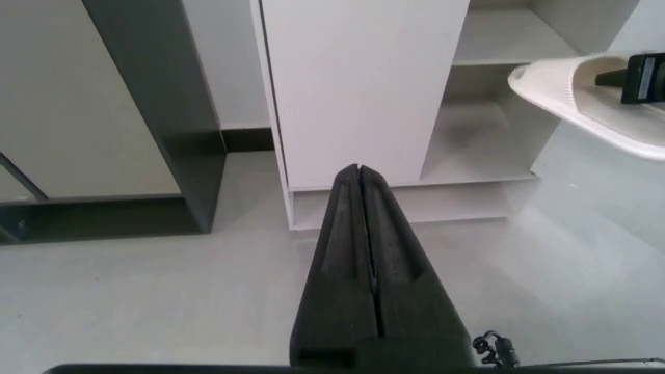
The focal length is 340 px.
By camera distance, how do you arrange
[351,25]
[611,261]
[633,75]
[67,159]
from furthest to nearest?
[611,261]
[67,159]
[351,25]
[633,75]

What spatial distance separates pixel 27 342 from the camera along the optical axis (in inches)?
22.61

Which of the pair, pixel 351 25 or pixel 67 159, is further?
pixel 67 159

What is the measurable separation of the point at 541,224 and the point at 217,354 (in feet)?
2.316

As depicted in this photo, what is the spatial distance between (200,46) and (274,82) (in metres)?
0.324

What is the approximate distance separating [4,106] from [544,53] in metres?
0.782

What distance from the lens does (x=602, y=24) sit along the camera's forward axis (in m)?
0.463

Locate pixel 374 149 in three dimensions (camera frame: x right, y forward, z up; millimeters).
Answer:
(71, 559, 73)

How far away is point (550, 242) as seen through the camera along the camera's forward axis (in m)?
0.710

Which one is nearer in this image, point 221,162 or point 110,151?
point 110,151

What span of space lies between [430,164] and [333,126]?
0.756ft

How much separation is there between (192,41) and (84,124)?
0.926ft

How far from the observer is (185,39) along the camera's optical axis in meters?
0.624

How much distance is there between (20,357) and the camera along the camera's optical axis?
1.834 ft

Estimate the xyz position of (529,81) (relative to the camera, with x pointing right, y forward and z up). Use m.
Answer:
(0.213, 0.360, 0.120)

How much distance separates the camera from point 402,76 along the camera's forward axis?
45.9 cm

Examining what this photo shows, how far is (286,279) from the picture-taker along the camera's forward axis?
650 millimetres

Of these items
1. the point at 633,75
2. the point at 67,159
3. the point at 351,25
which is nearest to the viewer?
the point at 633,75

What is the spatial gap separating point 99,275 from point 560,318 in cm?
87.4

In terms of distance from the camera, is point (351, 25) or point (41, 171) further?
point (41, 171)

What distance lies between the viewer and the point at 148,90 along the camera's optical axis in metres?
0.481

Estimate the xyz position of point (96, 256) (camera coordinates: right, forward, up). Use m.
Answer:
(-0.473, 0.672, -0.126)

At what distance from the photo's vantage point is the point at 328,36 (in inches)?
16.19
